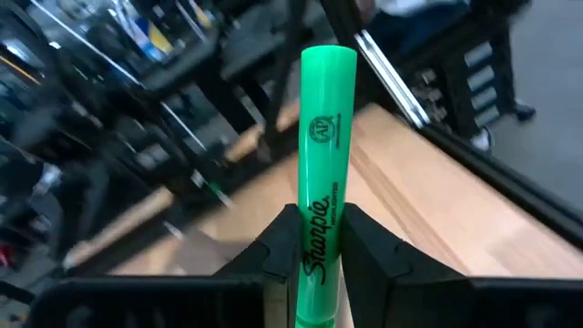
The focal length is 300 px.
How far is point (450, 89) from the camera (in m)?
0.495
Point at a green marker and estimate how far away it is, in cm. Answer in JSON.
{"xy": [324, 182], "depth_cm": 9.2}
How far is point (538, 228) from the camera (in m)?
0.247
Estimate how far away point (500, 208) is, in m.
0.274
